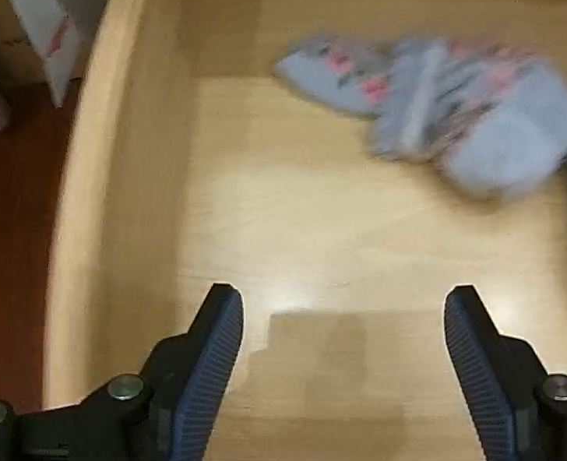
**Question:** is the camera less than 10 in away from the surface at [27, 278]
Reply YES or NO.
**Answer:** NO.

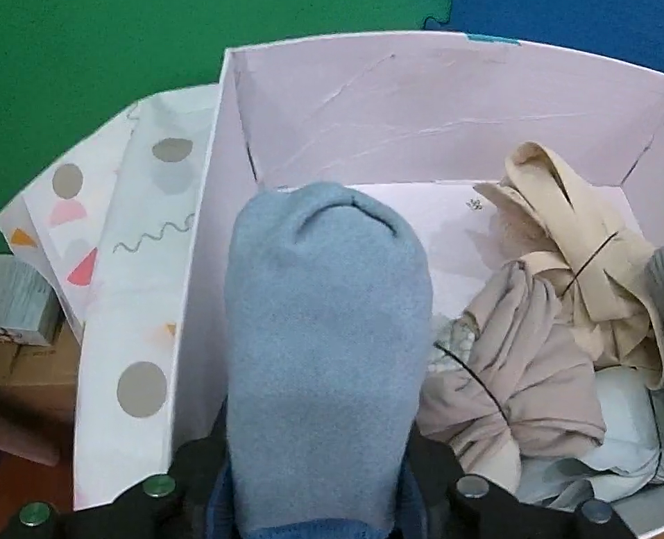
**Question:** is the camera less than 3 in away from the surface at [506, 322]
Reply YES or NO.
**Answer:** NO.

